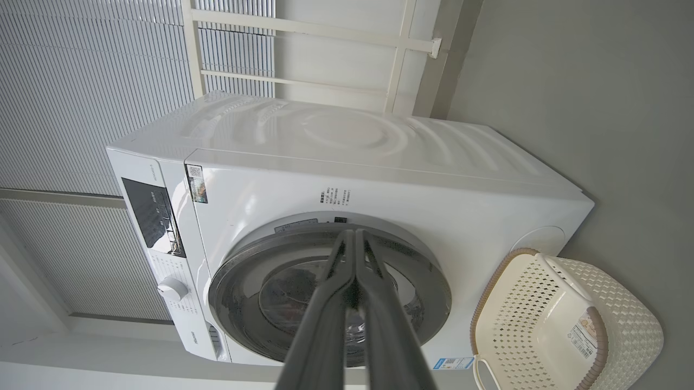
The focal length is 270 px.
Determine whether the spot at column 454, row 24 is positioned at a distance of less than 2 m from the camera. Yep
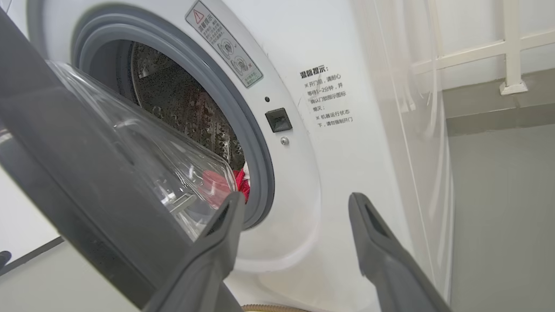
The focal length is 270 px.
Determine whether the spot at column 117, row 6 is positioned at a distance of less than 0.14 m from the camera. Nope
